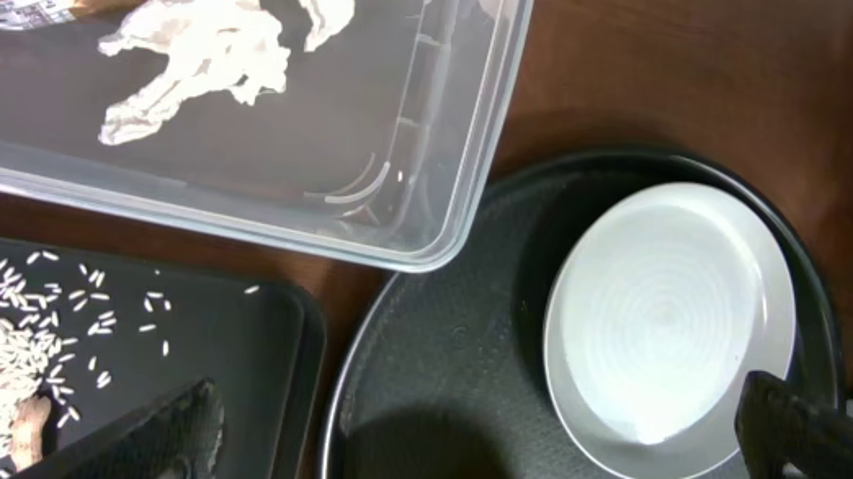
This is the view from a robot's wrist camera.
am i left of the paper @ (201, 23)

no

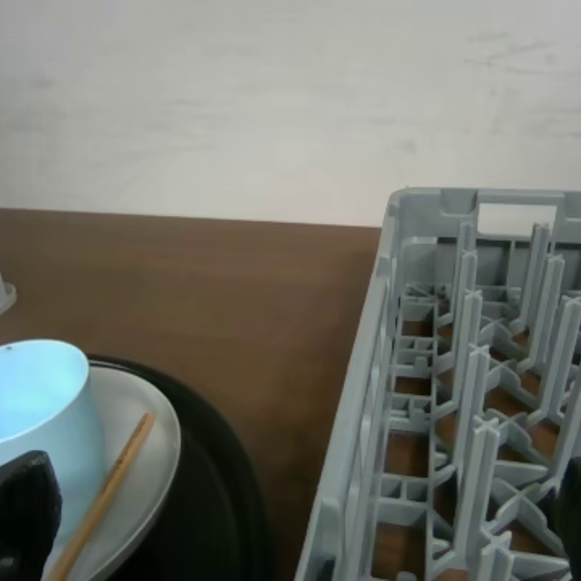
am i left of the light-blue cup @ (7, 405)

no

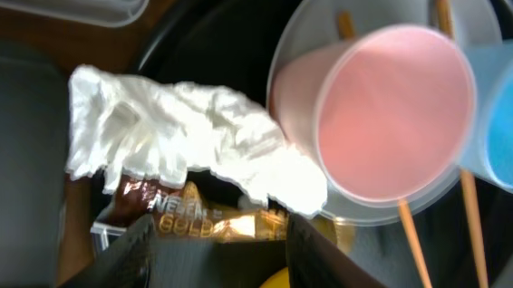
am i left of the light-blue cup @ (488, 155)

yes

